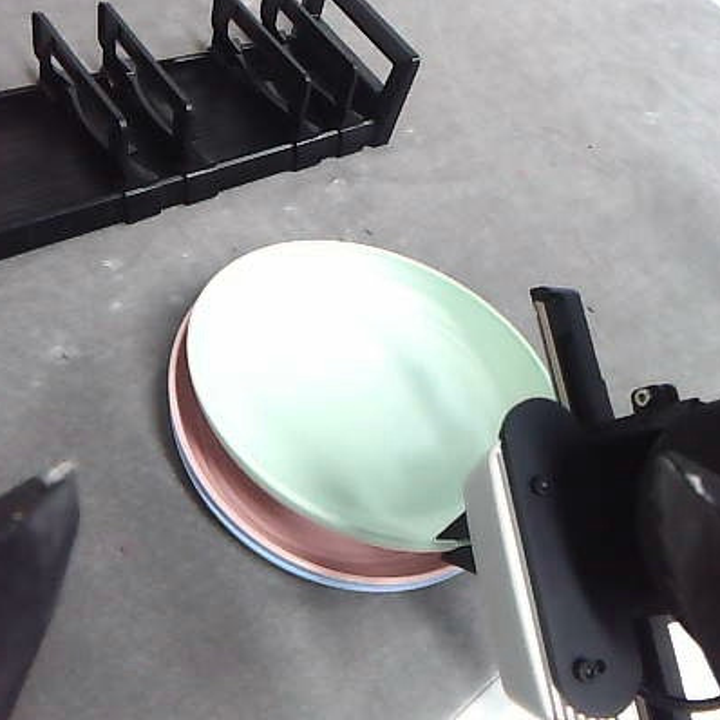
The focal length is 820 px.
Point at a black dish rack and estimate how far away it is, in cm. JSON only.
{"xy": [85, 160], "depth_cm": 52.4}
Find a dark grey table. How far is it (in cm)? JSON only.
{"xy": [644, 123], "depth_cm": 75.9}
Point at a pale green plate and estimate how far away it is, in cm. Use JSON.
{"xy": [355, 377], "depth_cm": 45.4}
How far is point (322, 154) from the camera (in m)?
0.596
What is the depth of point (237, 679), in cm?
36.6
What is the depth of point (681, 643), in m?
0.230
